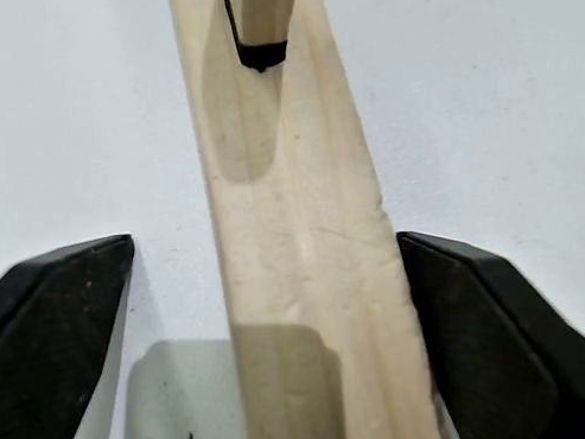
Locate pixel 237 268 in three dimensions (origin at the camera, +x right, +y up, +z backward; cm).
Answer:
(-1.2, -1.1, -7.9)

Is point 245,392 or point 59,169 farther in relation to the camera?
point 59,169

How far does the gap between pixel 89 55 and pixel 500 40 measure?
135mm

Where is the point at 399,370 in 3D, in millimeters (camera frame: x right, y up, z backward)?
(23, -32, -75)

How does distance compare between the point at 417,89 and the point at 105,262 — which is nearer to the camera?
the point at 105,262

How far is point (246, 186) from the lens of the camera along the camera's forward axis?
3.32 inches

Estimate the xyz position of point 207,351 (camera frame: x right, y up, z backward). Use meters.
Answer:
(-0.022, -0.035, -0.092)

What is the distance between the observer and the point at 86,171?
4.20 inches

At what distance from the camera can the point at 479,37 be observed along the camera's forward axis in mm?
125

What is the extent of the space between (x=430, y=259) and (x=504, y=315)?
2.2 centimetres

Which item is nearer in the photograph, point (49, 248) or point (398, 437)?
point (398, 437)

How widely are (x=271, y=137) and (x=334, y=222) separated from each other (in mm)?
26

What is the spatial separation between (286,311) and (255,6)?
2.44 inches

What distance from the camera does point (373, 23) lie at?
0.13 m

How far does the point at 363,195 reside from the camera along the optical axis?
0.278 feet

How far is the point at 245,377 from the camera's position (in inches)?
2.91

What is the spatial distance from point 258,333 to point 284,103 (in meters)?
0.06

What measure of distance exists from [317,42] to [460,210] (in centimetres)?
6.2

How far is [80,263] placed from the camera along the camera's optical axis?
0.07 meters

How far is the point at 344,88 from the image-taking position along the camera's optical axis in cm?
9.2

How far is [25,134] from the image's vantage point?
0.361ft
